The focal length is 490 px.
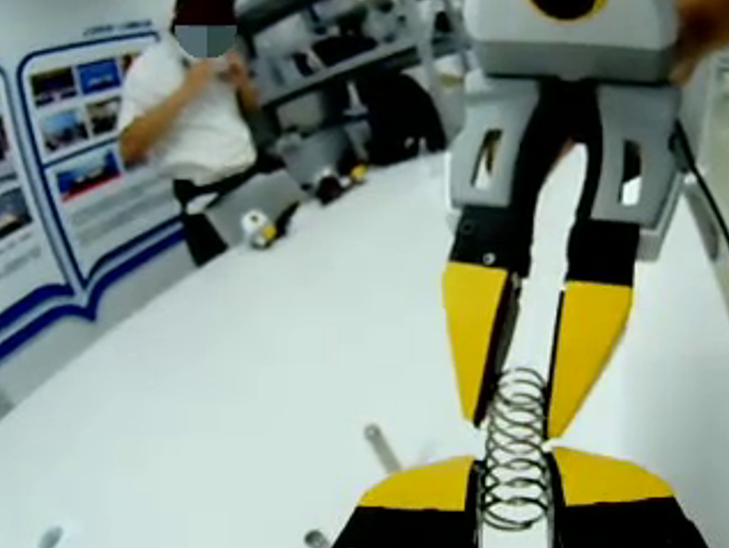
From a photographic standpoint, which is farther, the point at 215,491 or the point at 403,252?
the point at 403,252

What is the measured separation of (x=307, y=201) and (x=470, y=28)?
1.580 metres

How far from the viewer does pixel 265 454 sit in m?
0.421

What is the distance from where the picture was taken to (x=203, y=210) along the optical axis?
152.3 centimetres

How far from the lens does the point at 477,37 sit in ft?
0.517

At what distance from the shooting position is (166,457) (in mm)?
473

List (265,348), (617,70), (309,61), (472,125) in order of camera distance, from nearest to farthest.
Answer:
(617,70) → (472,125) → (265,348) → (309,61)

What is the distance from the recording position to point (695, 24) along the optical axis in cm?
18.3

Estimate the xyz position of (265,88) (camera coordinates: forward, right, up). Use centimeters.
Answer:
(278.3, -64.5, 108.5)

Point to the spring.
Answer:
(518, 454)

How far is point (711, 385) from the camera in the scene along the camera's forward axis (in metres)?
0.269

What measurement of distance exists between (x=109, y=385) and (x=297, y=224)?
748 mm

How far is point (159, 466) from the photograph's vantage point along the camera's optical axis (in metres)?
0.461

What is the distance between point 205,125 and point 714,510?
1621mm

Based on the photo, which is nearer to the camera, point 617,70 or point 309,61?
point 617,70

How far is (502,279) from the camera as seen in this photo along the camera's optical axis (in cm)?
14.0

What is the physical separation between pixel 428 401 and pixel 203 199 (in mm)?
1351

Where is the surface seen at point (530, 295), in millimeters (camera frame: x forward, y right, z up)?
(505, 177, -25)
